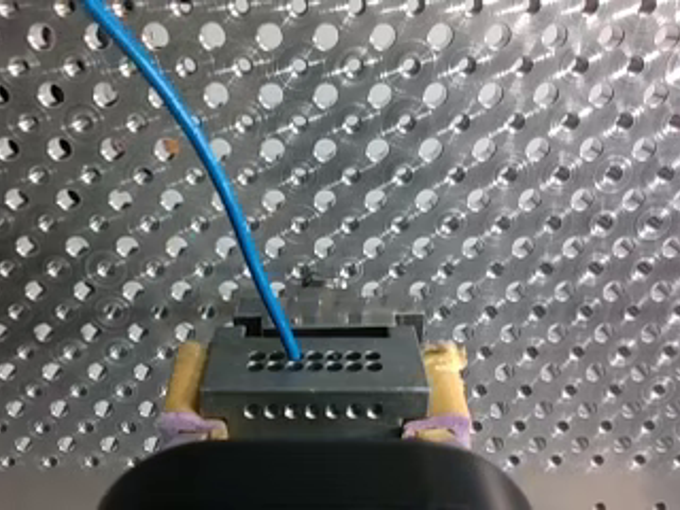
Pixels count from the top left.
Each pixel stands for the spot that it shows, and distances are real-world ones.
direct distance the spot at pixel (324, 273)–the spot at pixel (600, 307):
5 inches
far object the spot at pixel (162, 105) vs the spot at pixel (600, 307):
The spot at pixel (600, 307)
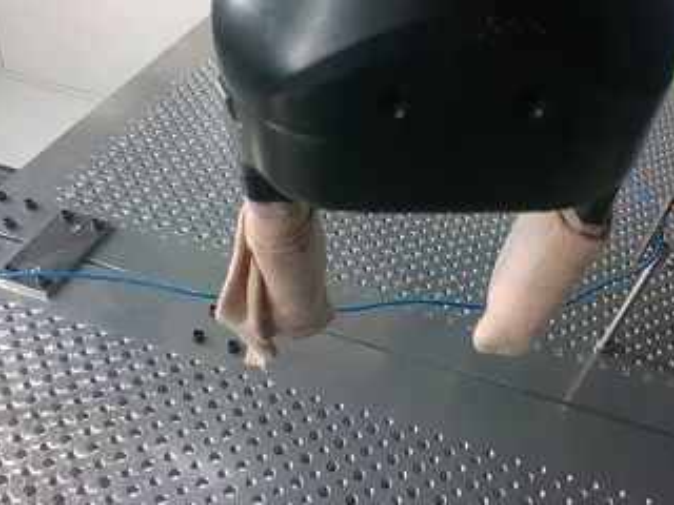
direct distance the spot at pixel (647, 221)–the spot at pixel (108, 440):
24 inches
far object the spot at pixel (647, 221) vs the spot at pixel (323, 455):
The spot at pixel (647, 221)
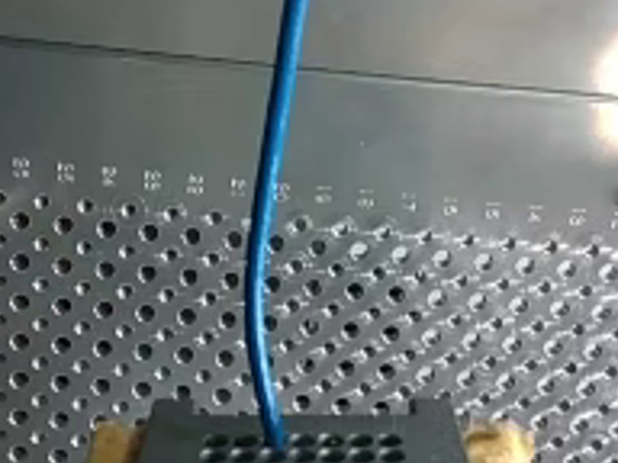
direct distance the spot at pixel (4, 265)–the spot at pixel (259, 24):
6 inches
